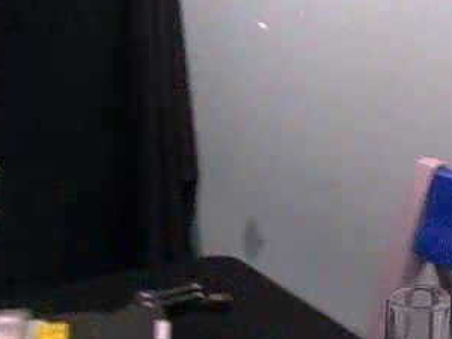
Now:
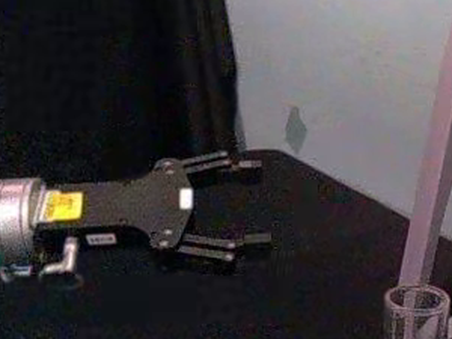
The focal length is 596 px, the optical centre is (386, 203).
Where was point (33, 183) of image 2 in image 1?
[23, 314]
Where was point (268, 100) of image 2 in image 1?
[228, 209]
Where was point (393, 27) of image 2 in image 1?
[352, 165]
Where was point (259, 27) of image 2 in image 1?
[225, 144]
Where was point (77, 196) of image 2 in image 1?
[63, 327]
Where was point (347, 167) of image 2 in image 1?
[301, 282]
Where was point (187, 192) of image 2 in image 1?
[163, 324]
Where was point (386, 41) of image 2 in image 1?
[345, 175]
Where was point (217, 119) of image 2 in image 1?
[176, 222]
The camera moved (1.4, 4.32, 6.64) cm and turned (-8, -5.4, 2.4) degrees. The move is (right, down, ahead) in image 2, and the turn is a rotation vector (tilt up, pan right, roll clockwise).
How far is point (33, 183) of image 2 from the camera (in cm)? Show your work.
Same point in image 1: (23, 314)
Lens distortion: too large to triangulate
Depth ≈ 38.8 cm
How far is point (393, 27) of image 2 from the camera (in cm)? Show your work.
Same point in image 1: (352, 165)
Lens distortion: small
With the camera's turn undone = (352, 165) rotated by (8, 5.4, -2.4) degrees = (405, 80)
Parallax in y = 80 - 27 = 53 px
Pixels from centre = 80 - 203 = -123 px
Depth = (focal length · move down - pixels from centre · move ahead) / parallax = (596 · 4.32 - (-123) · 6.64) / 53 = (2574.72 - (-816.72)) / 53 = 3391.44 / 53 = 64.0 cm
